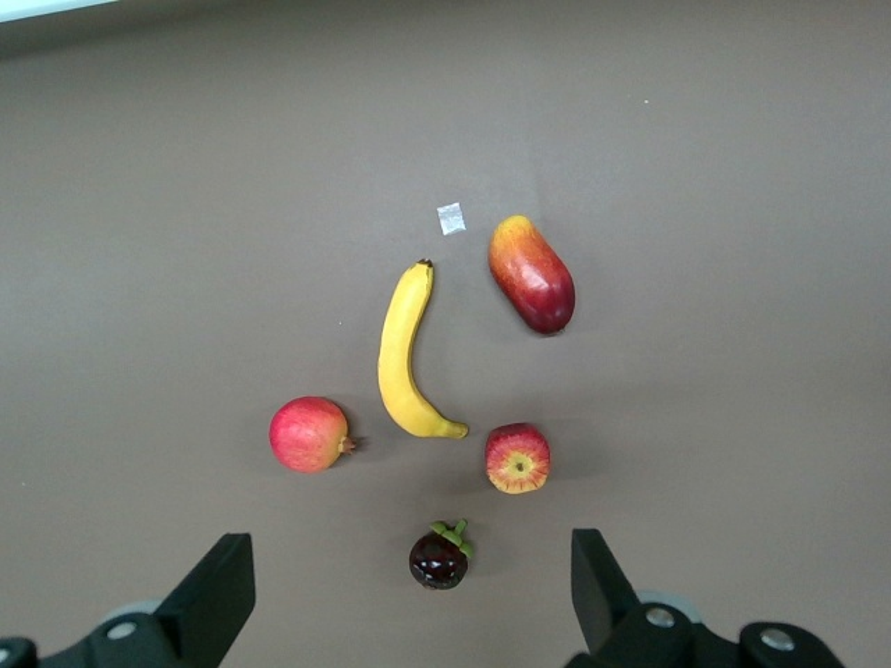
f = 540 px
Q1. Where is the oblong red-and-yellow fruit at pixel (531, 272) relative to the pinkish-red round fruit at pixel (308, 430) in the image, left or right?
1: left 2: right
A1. 2

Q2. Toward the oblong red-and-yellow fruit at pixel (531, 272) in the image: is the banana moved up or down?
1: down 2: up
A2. 2

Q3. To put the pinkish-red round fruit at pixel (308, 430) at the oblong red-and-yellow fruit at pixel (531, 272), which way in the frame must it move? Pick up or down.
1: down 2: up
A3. 2

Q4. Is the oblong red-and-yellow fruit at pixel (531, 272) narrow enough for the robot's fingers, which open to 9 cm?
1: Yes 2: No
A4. 1

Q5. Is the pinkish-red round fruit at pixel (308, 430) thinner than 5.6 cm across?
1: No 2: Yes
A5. 1

